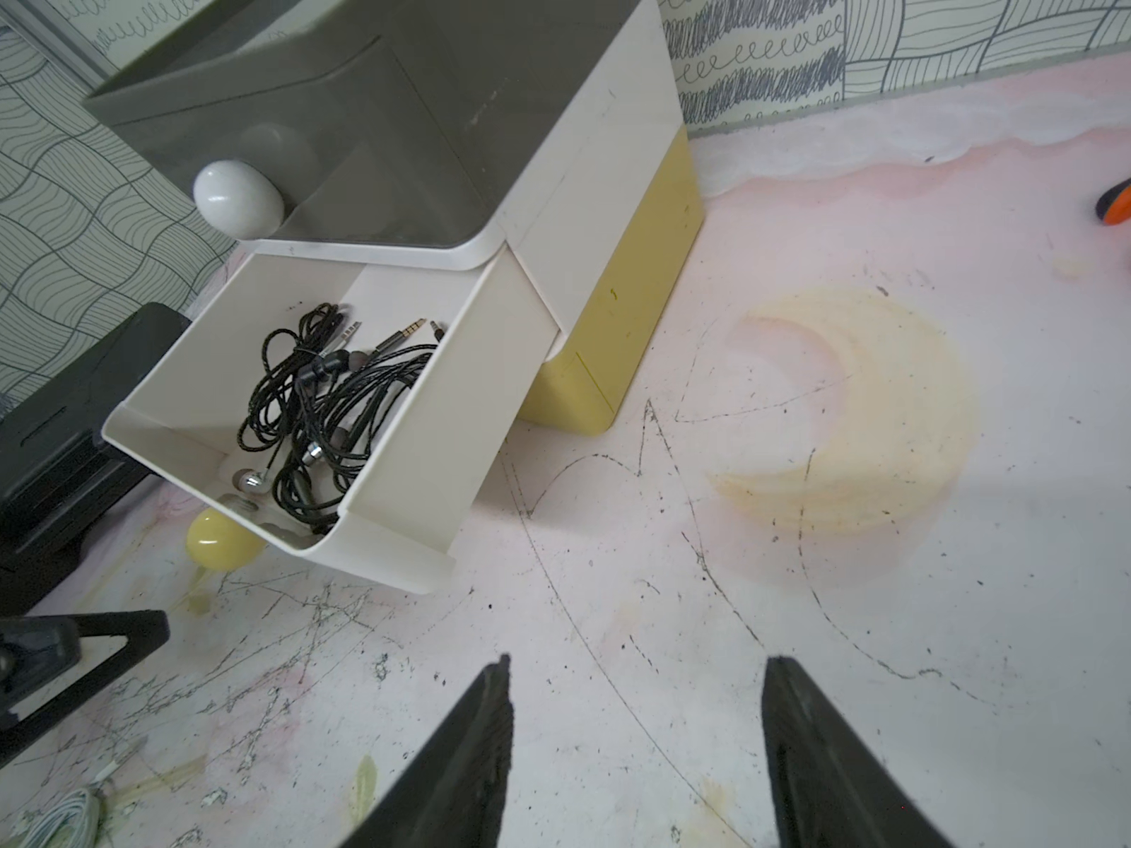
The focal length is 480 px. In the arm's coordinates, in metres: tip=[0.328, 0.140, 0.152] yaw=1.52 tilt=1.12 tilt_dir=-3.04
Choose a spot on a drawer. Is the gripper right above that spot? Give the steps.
Drawer: at (402, 510)
Where the gripper would land: (735, 738)
Offset right in the image ≈ -0.099 m
Offset up in the image ≈ 0.061 m
Image right, in the arm's axes = (cos(yaw), sin(yaw)) = (cos(1.52), sin(1.52)) = (0.051, 0.999)
Image up, in the arm's axes = (-sin(yaw), cos(yaw)) = (-0.999, 0.051)
Move = offset right × image right + offset up × image up = -0.099 × (0.051, 0.999) + 0.061 × (-0.999, 0.051) = (-0.066, -0.096) m
New position = tip + move = (0.328, 0.140) + (-0.066, -0.096) = (0.262, 0.044) m
Length of the move = √((-0.066)² + (-0.096)²) = 0.116 m
Lined up (within 0.02 m)? 0.116 ≥ 0.02, so no
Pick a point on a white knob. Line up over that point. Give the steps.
White knob: at (237, 198)
Where the gripper would land: (735, 738)
Offset right in the image ≈ -0.151 m
Offset up in the image ≈ 0.159 m
Image right, in the arm's axes = (cos(yaw), sin(yaw)) = (cos(1.52), sin(1.52)) = (0.051, 0.999)
Image up, in the arm's axes = (-sin(yaw), cos(yaw)) = (-0.999, 0.051)
Move = offset right × image right + offset up × image up = -0.151 × (0.051, 0.999) + 0.159 × (-0.999, 0.051) = (-0.167, -0.143) m
New position = tip + move = (0.328, 0.140) + (-0.167, -0.143) = (0.161, -0.003) m
Length of the move = √((-0.167)² + (-0.143)²) = 0.220 m
Lined up before moving (within 0.02 m)? 0.220 ≥ 0.02, so no
